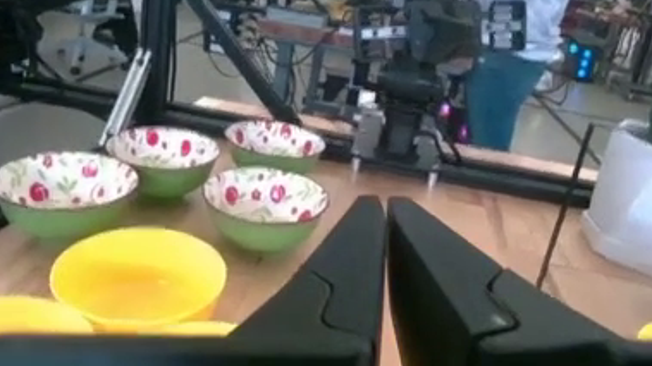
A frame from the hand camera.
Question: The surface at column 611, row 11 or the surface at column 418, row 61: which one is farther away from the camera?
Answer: The farther one is the surface at column 611, row 11.

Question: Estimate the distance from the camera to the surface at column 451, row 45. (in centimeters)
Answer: Depth: 57.6 cm.

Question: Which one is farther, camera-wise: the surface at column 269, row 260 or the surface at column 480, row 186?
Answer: The surface at column 480, row 186 is more distant.

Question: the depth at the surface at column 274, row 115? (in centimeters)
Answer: 72.9 cm or so.

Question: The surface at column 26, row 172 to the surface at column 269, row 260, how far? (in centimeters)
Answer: About 21.6 cm.

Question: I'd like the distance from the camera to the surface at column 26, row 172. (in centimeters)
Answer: Looks like 46.8 cm.

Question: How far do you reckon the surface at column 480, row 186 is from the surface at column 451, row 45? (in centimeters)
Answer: It comes to 19.6 cm.

